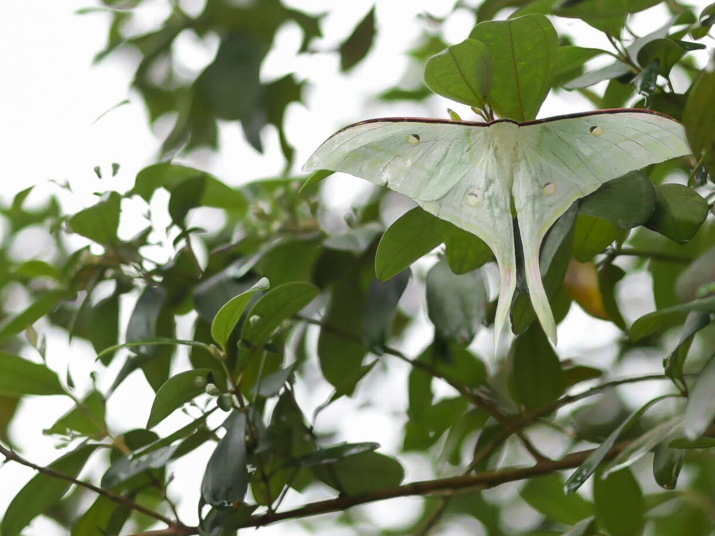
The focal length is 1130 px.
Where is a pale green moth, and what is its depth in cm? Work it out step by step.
Position in the image: (505, 173)
Edge pixels: (303, 170), (688, 152)
Apparent span = sqrt((688 - 303)^2 + (170 - 152)^2) = 385 px
Real span ≈ 10.4 cm
Distance from the camera = focal length * real span / apparent span = 1130 * 10.4 / 385 = 30.5 cm
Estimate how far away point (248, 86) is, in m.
0.470
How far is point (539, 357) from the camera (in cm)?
40.3
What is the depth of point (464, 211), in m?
0.311
